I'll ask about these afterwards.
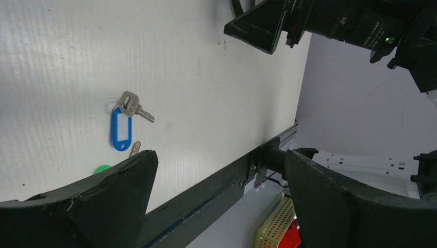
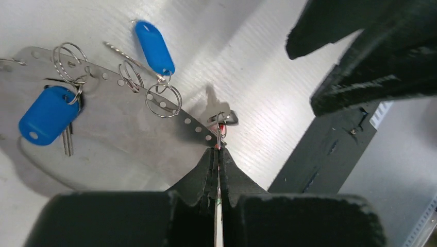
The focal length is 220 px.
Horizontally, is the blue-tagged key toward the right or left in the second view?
left
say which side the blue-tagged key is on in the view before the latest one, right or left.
left
